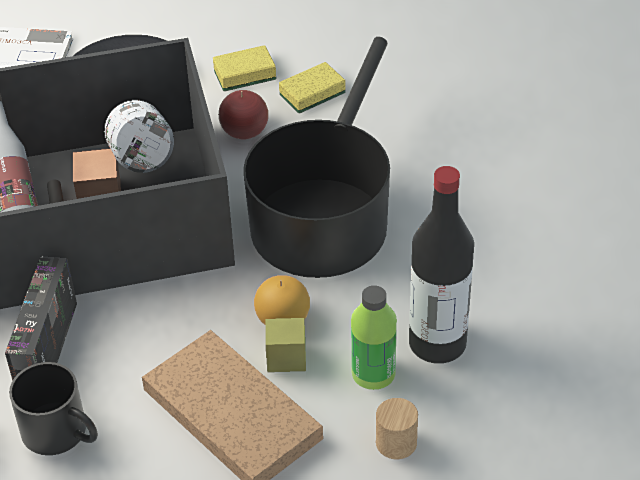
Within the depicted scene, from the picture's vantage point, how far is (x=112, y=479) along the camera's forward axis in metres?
1.777

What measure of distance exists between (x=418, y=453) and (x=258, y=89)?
2.395ft

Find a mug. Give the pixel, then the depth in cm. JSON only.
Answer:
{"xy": [48, 395], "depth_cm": 184.4}

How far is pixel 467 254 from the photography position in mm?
1765

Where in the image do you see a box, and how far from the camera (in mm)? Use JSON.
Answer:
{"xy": [232, 408], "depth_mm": 1813}

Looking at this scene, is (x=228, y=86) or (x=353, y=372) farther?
(x=228, y=86)

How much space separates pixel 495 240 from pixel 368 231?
0.193m

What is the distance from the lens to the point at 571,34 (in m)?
2.360

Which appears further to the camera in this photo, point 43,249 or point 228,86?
point 228,86

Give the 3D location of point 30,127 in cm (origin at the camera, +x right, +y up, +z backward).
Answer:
(-42.5, 16.5, -214.2)

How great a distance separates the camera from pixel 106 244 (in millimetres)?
1934

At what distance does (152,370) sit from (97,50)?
0.687m

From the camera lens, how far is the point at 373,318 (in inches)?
70.12

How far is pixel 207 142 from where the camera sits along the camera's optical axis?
2.015 metres

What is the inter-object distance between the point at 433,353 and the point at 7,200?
59.5 cm

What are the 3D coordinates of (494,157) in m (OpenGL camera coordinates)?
(0.258, 0.122, -2.162)

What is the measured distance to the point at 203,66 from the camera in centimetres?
232.4

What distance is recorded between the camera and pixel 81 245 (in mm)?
1925

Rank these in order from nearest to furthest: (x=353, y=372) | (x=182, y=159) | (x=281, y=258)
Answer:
1. (x=353, y=372)
2. (x=281, y=258)
3. (x=182, y=159)
